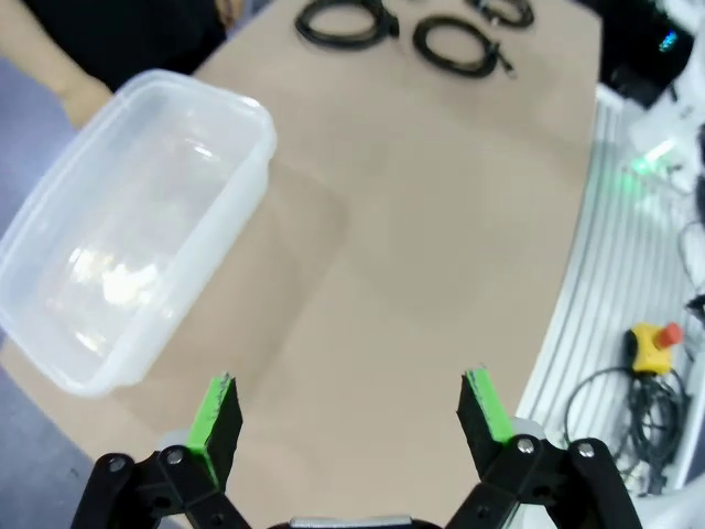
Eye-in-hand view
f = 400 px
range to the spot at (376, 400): 16 in
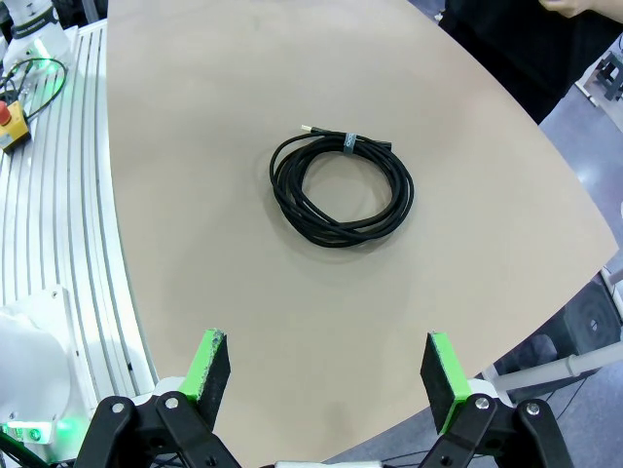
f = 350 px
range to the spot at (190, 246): 13 in
